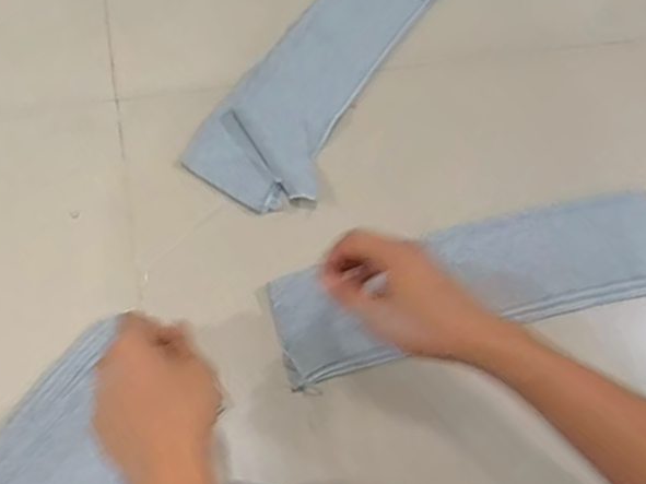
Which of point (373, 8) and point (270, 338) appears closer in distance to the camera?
point (270, 338)

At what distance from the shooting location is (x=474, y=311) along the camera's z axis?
0.477 metres

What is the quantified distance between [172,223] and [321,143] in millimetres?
179

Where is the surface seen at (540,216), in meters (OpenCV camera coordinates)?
(0.211, -0.024, 0.678)

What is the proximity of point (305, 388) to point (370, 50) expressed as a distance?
392 mm

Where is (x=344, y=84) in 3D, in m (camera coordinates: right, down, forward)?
(0.023, -0.171, 0.733)

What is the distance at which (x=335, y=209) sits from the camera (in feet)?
2.208

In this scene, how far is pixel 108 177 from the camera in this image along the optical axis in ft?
2.105

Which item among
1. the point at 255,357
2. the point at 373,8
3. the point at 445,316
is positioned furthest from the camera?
the point at 373,8

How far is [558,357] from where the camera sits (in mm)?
448

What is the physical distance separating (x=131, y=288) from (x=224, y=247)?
0.096m

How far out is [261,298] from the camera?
0.612 meters

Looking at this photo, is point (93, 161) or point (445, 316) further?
point (93, 161)

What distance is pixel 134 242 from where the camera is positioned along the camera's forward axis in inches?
24.29

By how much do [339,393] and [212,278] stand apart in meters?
0.157

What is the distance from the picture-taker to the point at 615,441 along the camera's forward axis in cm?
41.7

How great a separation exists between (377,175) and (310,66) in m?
0.140

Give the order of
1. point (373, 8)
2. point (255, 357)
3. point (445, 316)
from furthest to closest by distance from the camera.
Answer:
point (373, 8) > point (255, 357) > point (445, 316)

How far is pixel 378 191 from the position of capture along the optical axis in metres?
0.722

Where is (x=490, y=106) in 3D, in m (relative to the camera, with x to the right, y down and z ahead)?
(0.190, -0.155, 0.789)

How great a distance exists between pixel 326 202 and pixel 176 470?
1.182ft

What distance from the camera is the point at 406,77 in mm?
785
